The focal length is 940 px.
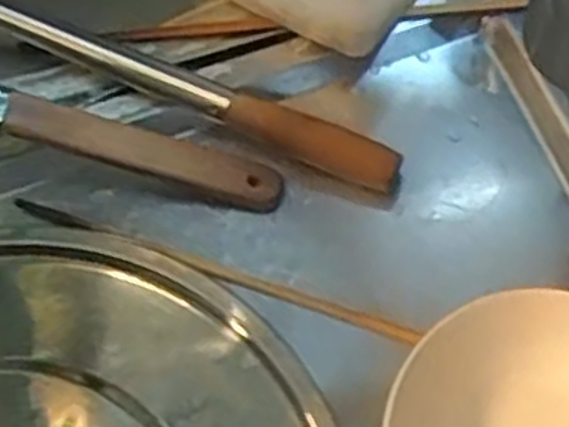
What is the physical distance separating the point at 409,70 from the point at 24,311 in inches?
10.92

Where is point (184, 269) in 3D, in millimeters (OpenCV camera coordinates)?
(-57, 32, 562)

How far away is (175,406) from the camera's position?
522mm

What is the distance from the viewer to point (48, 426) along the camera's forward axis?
0.524 m

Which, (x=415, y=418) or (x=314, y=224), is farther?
(x=314, y=224)

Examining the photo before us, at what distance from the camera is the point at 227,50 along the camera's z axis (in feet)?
2.021

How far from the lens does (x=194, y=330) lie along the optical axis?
21.29 inches

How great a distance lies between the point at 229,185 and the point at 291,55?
0.343 ft

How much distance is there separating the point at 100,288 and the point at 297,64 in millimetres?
187

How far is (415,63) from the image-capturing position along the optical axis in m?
0.616

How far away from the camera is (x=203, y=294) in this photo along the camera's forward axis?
55.3 cm

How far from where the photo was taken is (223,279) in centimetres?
55.8

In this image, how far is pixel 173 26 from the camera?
2.040ft

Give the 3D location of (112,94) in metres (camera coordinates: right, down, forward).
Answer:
(-0.106, -0.075, 0.605)

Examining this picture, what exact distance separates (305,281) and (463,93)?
16.6 cm

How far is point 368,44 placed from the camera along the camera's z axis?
58.8cm

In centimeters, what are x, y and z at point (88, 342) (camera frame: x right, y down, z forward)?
(-10.6, 7.0, 54.1)

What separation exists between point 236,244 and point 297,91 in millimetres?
112

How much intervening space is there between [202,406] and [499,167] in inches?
9.29

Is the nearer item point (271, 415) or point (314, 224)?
point (271, 415)
